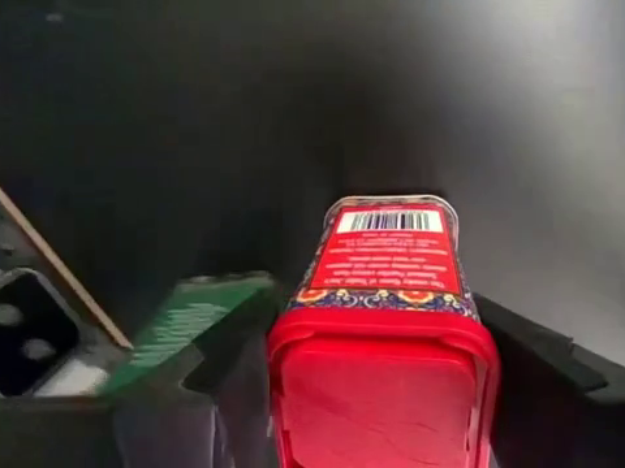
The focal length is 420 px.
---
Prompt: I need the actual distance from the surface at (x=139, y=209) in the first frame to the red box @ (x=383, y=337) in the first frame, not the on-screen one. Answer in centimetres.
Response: Around 13.7 centimeters

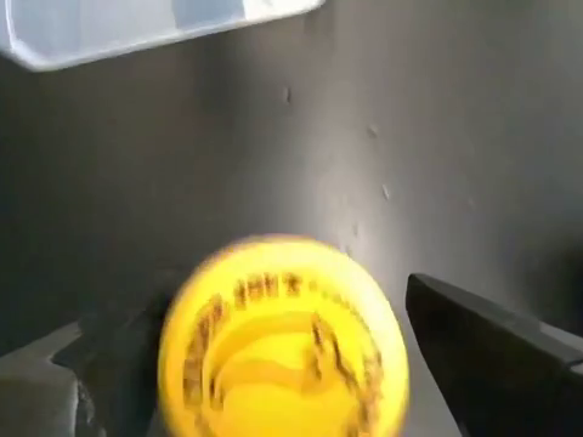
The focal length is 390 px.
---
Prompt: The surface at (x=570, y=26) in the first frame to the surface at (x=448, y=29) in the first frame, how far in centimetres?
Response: Around 3.8 centimeters

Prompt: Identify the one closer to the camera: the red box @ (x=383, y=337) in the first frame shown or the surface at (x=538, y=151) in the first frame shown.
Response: The red box @ (x=383, y=337) in the first frame shown

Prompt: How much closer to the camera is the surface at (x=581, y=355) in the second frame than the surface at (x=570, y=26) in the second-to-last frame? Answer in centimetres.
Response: 6.3 centimeters

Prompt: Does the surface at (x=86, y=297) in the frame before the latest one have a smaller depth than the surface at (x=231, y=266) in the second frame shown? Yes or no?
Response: No

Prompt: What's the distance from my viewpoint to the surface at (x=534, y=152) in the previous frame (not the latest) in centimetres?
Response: Around 14.6 centimeters

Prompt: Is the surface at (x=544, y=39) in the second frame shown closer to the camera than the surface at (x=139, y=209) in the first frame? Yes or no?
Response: No

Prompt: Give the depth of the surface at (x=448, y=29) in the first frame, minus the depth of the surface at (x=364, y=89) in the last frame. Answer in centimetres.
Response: -6.7 centimeters

